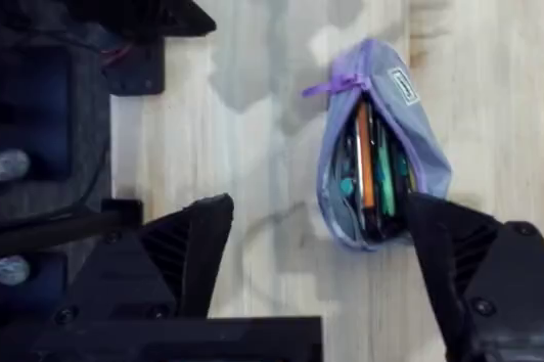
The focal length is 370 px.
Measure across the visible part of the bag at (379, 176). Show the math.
Physical size ≈ 20.2 cm
Opposite edges: (331, 66), (406, 237)
Size in the image = √((406 − 331)² + (237 − 66)²) = 187 px
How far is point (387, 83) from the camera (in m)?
0.35
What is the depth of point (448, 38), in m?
0.41
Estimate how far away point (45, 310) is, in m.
1.38
